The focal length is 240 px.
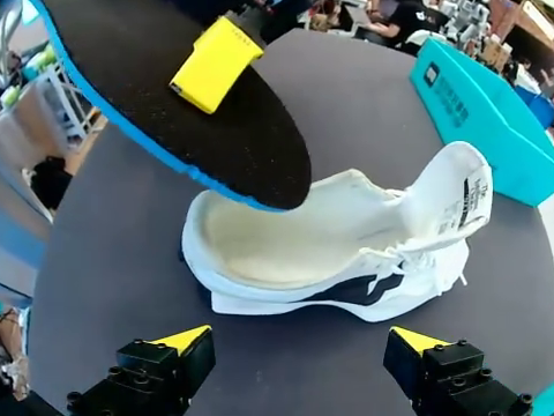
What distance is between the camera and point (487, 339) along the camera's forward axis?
19.6cm

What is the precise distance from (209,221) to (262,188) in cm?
7.2

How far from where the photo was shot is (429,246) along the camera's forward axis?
13.0cm

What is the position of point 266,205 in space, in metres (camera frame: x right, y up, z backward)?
(-0.004, 0.001, -0.089)

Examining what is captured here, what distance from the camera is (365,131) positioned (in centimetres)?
36.5

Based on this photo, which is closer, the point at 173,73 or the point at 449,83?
the point at 173,73

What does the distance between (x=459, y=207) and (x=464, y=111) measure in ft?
1.090

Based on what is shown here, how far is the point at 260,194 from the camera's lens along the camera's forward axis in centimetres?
8.8

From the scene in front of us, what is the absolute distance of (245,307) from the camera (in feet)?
0.680

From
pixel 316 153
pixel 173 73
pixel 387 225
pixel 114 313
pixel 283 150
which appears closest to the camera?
pixel 173 73

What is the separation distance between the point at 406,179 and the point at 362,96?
210 millimetres

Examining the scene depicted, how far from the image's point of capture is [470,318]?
21.3cm

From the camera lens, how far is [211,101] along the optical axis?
0.262 ft

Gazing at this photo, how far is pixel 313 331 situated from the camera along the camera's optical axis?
0.211 m

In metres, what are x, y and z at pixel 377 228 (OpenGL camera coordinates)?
(0.079, -0.015, -0.179)

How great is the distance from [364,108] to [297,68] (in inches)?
6.93

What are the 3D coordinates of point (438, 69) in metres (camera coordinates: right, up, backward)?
(0.328, 0.316, -0.377)

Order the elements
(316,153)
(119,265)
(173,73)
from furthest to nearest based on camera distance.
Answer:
1. (316,153)
2. (119,265)
3. (173,73)

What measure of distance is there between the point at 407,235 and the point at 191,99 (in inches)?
6.71

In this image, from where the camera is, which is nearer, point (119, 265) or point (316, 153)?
point (119, 265)

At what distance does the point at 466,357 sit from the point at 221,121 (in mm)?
122

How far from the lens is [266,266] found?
0.633ft

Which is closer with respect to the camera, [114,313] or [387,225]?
[387,225]
